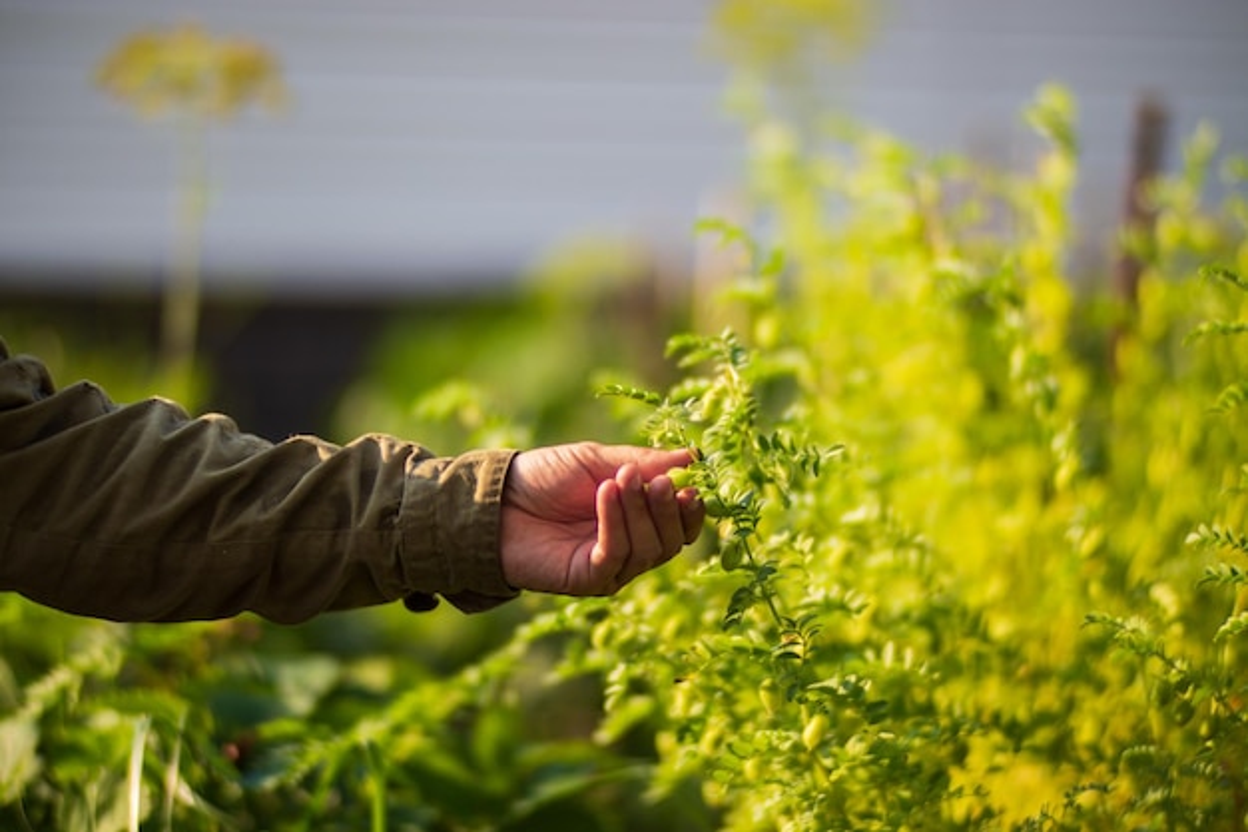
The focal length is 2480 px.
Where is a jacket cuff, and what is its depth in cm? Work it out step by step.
Pixel: (455, 531)
Edge pixels: (451, 601), (459, 455)
Size in the image = √((459 − 451)² + (601 − 455)²) = 146 px
Physical size ≈ 9.3 cm
Distance = focal length × physical size / size in the image = 2480 × 9.3 / 146 = 158.0 cm
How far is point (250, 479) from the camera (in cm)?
161.9
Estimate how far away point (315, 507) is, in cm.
160.5
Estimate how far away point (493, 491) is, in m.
1.587
